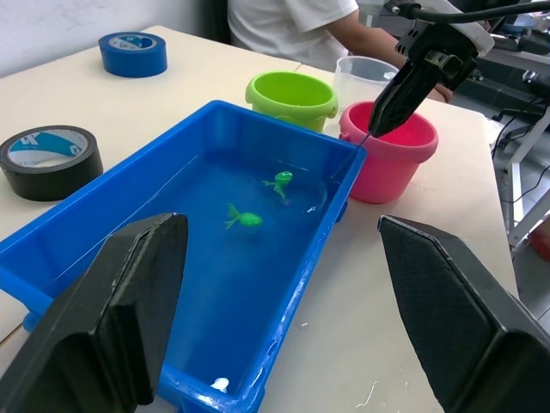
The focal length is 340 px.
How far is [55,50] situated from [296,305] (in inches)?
26.92

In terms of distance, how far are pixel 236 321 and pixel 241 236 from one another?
0.284 ft

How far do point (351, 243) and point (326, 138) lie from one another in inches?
4.18

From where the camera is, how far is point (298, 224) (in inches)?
13.05

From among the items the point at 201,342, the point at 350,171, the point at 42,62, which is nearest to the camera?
the point at 201,342

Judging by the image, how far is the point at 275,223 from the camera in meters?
0.330

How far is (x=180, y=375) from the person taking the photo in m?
0.161

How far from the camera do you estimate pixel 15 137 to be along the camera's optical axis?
1.085ft

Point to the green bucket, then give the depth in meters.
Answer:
(293, 90), 0.458 meters

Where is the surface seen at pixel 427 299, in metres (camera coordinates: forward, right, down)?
(0.072, 0.034, 0.020)

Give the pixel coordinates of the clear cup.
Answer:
[363,76]

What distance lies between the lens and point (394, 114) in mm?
327

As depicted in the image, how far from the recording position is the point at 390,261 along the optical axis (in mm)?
95

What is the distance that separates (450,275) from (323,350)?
19.8 cm

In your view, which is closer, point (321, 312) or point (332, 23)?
point (321, 312)

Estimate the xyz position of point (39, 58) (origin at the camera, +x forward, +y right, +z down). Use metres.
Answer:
(0.596, -0.416, -0.264)

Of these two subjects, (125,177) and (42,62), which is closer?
(125,177)

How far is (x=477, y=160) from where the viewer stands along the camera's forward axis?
19.84 inches

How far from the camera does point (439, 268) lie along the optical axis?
6.8 cm
